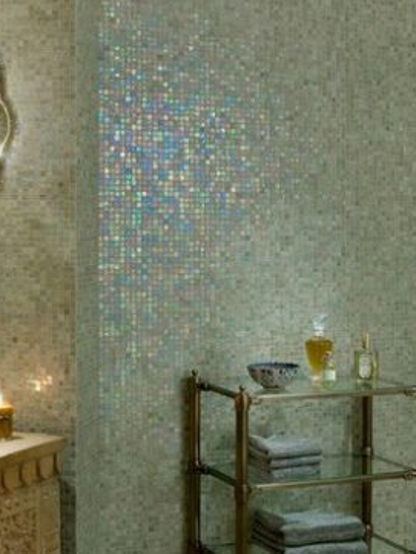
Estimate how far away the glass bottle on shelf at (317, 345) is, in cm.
389.3
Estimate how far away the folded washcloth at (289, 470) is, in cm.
378.3
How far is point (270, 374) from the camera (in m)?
3.783
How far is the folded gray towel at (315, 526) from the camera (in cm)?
382.6
